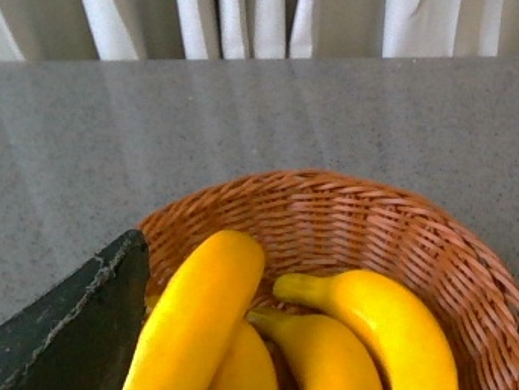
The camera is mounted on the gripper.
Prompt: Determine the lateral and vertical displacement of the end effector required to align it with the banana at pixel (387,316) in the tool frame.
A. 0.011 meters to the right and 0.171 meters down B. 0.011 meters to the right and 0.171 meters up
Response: A

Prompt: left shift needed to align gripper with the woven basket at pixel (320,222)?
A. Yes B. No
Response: A

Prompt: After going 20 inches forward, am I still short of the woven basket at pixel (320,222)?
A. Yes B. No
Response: B

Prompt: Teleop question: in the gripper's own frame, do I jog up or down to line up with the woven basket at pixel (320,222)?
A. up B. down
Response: B

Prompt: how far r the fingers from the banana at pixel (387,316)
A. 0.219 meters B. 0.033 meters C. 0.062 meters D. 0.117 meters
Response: A

